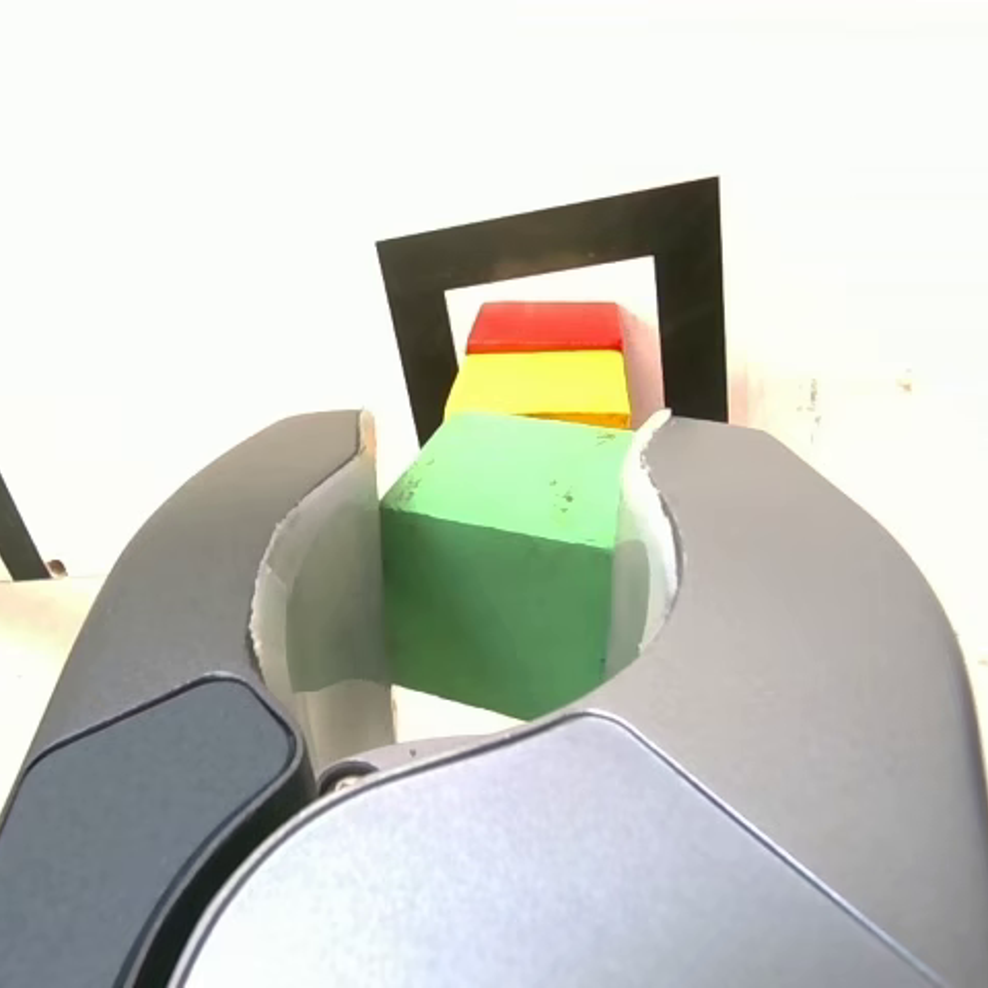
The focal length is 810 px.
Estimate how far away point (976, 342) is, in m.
0.220
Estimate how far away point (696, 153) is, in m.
0.213
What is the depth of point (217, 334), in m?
0.268
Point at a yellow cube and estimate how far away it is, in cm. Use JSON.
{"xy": [571, 385], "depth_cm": 18.6}
